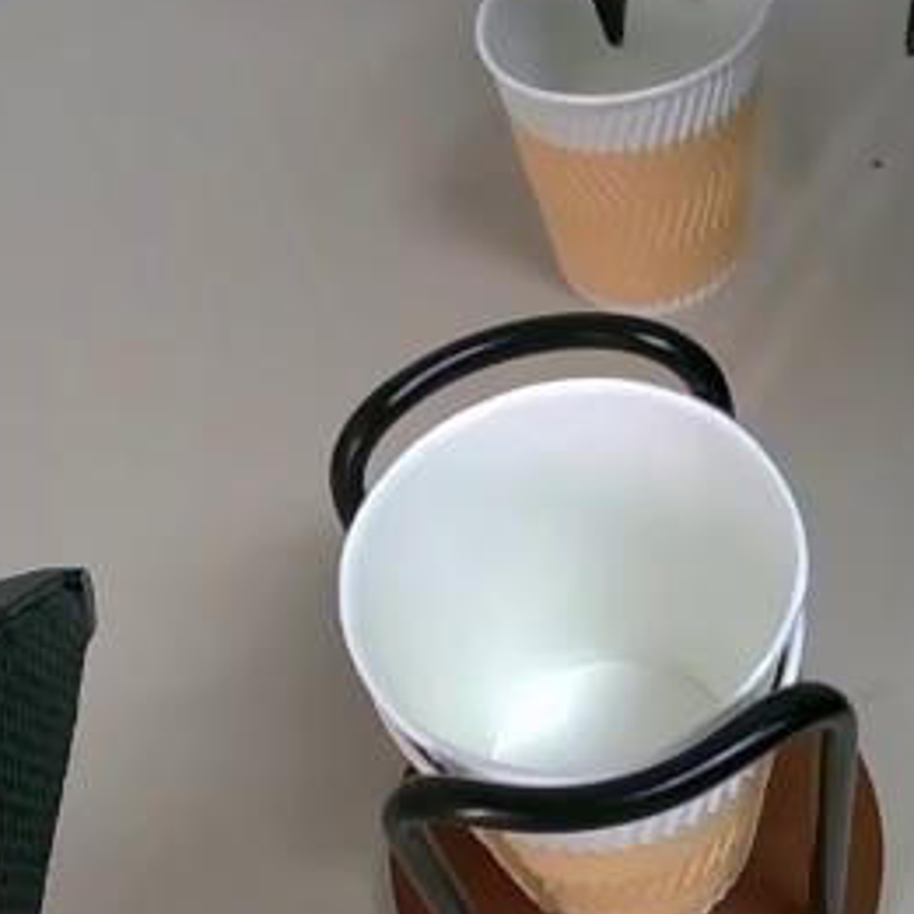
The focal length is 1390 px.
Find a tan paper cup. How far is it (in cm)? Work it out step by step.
Position in the image: (635, 138)
Edge pixels: (509, 113), (758, 113)
Size in pixels = 758 − 509 = 249 px
Actual size ≈ 6.1 cm
Depth = focal length × actual size / size in pixels = 1390 × 6.1 / 249 = 34.1 cm
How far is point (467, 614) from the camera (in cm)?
26.1
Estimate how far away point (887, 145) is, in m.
0.398
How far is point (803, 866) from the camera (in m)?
0.282
